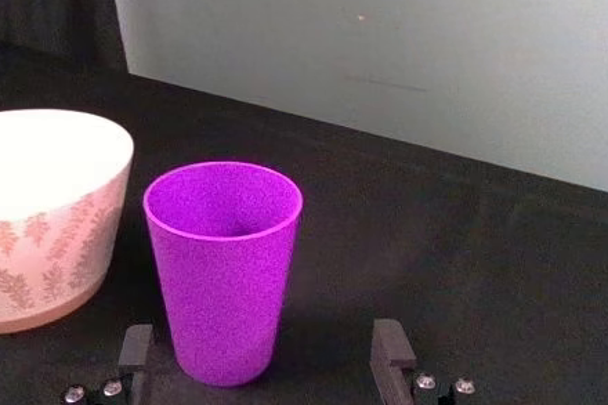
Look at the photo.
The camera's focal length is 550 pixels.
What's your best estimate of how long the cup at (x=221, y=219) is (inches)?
3.7 in
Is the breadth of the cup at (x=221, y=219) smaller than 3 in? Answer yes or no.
yes
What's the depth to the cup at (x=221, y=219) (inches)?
10.2 in
